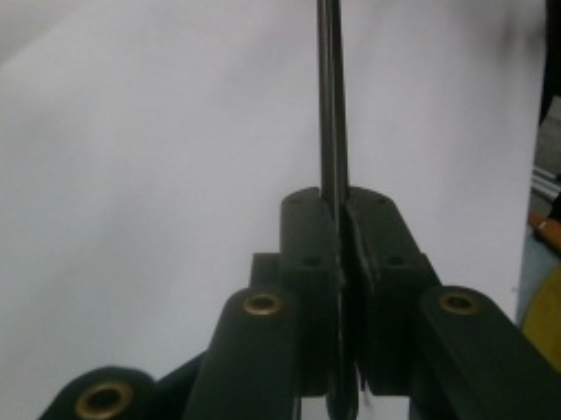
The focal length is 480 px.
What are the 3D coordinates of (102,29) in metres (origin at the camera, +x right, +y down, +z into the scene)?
(-0.100, -0.101, 0.266)

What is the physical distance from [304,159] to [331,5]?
14.4 centimetres

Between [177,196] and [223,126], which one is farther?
[223,126]

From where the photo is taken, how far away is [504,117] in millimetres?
309

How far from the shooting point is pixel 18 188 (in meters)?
0.197

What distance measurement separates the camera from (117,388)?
58 millimetres

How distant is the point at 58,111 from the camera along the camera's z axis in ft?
0.739

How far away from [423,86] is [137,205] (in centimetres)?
20.1

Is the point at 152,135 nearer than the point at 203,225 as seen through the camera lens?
No

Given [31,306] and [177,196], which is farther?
[177,196]

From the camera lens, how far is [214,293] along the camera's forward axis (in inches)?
7.51

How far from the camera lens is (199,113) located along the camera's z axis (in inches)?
9.69

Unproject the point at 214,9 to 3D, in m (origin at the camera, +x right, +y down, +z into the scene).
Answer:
(-0.042, -0.128, 0.302)

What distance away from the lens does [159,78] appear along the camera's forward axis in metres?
0.254

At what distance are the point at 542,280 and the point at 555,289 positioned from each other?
12 mm

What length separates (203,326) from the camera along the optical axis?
0.182 m

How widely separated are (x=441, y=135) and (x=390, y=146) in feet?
0.128
